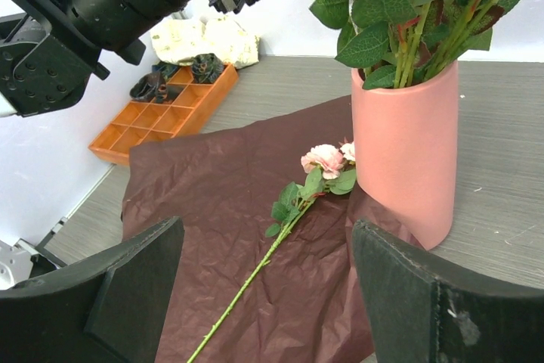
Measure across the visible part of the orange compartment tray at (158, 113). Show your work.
Physical size ≈ 41.6 cm
Opposite edges: (101, 159), (235, 69)
Apparent size = √((235 - 101)² + (159 - 69)²) = 161 px
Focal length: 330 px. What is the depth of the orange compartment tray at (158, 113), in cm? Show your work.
Distance = focal length × physical size / apparent size = 330 × 41.6 / 161 = 85.3 cm
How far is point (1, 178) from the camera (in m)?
0.708
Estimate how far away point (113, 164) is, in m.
0.837
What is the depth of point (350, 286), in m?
0.362
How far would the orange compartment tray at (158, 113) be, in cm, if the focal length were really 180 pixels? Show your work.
Distance = focal length × physical size / apparent size = 180 × 41.6 / 161 = 46.5 cm
